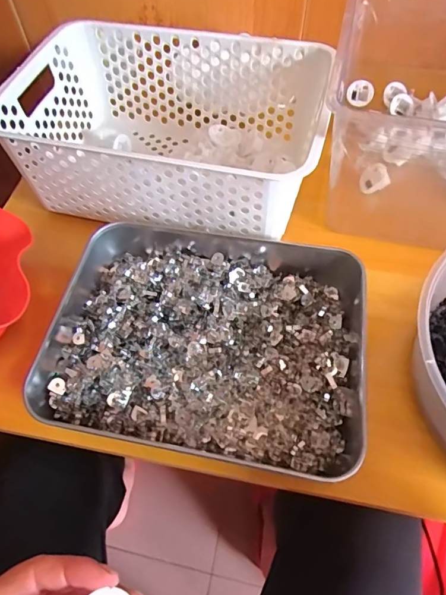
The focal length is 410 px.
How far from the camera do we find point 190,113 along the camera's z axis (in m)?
0.517

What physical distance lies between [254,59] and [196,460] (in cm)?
41.1

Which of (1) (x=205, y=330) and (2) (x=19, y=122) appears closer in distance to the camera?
(1) (x=205, y=330)

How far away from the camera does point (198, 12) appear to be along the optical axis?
2.044ft

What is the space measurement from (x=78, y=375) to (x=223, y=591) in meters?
0.567

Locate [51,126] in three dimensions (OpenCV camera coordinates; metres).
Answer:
(-0.195, -0.192, 0.467)

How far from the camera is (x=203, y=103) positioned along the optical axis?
19.87 inches

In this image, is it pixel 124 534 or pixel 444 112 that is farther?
pixel 124 534

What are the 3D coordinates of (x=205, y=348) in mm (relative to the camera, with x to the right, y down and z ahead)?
(-15, 45, 357)

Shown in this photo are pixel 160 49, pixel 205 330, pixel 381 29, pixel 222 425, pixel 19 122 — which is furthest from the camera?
pixel 381 29

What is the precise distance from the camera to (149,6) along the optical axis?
2.023 feet

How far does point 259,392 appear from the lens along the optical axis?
340mm

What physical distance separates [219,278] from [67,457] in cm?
24.7

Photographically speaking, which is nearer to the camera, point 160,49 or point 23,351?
point 23,351

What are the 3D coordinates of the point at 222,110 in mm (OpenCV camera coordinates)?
(-2, -223, 505)

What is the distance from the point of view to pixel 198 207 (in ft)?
1.299

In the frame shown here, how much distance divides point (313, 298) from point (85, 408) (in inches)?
8.76

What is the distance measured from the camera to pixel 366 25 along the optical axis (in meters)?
0.514

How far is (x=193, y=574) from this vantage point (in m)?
0.693

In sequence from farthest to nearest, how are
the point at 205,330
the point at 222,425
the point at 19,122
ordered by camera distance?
the point at 19,122 > the point at 205,330 > the point at 222,425

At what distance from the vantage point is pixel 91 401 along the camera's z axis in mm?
331

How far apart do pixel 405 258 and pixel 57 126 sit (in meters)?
0.414

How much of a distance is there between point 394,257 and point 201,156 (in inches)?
9.23
